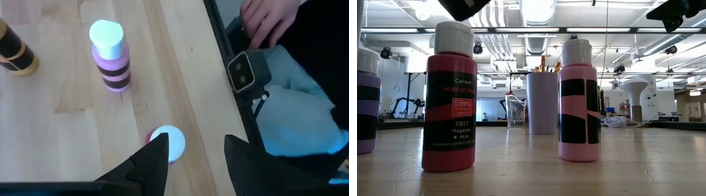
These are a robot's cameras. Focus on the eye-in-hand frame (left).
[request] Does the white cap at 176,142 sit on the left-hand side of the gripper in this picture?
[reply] Yes
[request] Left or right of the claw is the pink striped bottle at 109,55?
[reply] Left
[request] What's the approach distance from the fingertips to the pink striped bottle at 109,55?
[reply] 7.6cm
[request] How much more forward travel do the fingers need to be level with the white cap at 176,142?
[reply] 3.3cm
